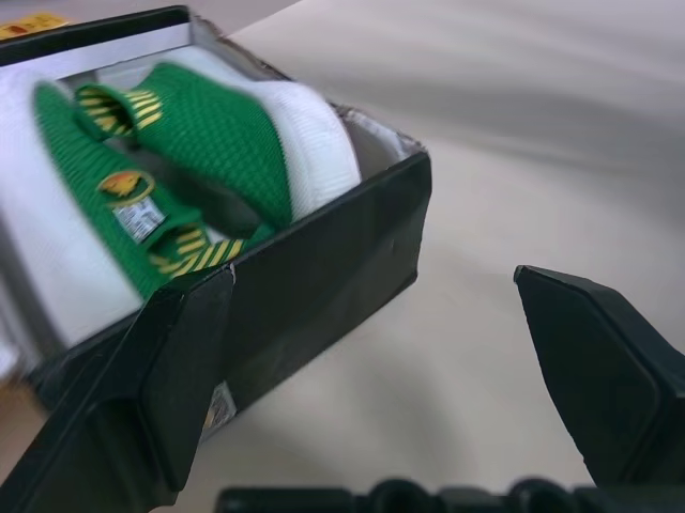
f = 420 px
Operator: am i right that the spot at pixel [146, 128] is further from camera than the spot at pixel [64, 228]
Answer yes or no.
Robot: Yes.
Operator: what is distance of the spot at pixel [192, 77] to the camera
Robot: About 172mm.
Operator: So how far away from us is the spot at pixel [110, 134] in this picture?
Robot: About 169mm.
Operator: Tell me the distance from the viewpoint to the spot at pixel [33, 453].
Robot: About 53mm.
